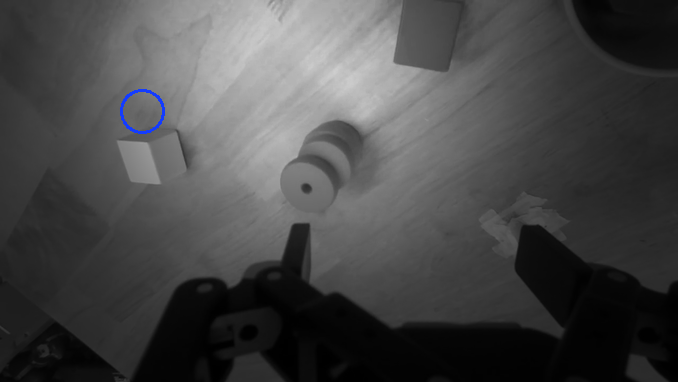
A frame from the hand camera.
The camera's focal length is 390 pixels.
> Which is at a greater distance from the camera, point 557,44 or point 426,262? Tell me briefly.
Point 426,262 lies farther out.
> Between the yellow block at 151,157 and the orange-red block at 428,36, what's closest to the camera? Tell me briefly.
The orange-red block is nearer the lens.
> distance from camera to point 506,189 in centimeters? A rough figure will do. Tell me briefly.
It's roughly 25 centimetres from the lens.
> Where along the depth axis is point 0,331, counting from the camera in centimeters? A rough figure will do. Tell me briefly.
132 centimetres, roughly.
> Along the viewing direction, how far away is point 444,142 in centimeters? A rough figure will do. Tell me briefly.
It's 25 centimetres away.
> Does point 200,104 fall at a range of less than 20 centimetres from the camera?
nope
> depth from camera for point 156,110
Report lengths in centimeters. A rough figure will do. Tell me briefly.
29 centimetres or so.
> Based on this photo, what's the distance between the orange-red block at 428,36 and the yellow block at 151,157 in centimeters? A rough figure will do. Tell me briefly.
Roughly 21 centimetres.
